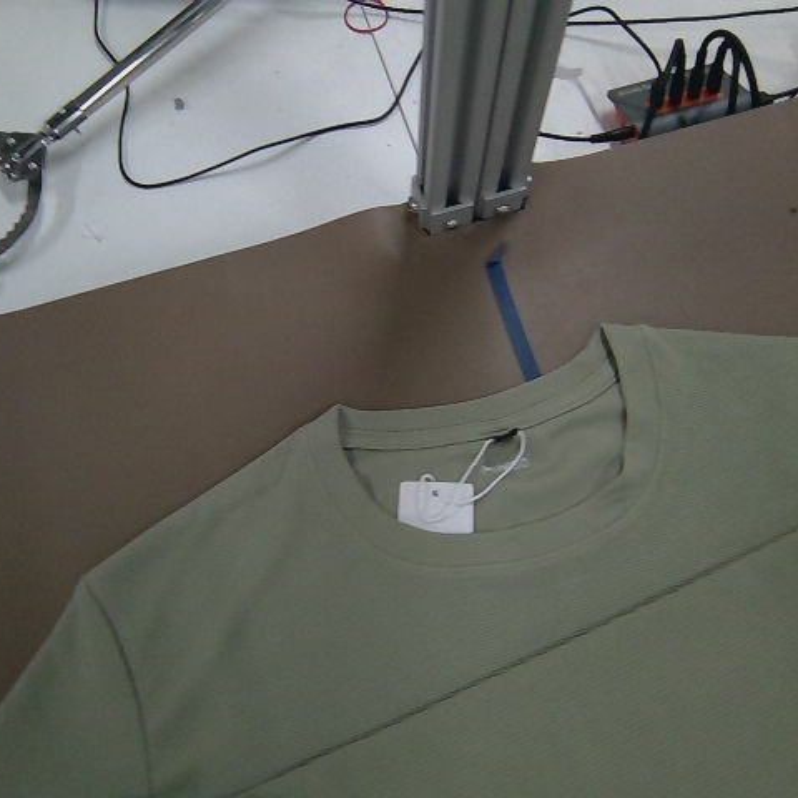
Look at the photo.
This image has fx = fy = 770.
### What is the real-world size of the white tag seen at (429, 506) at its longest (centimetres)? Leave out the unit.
4.1

